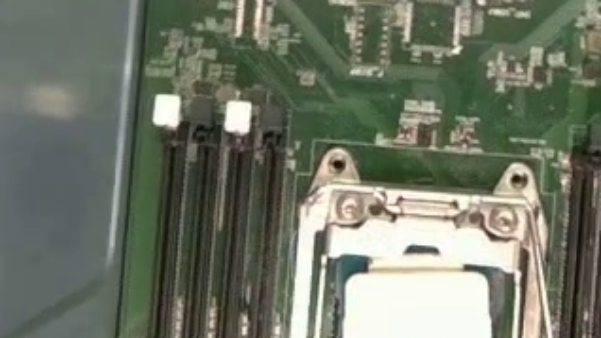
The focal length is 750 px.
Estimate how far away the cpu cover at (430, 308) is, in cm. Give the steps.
Actual span ≈ 8.0 cm
Endpoints: (286, 296), (550, 318)
Span in pixels = √((550 - 286)² + (318 - 296)²) = 265 px
Depth = focal length × actual span / span in pixels = 750 × 8.0 / 265 = 22.6 cm
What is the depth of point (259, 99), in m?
0.231
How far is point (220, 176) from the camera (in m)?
0.229
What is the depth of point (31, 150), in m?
0.163
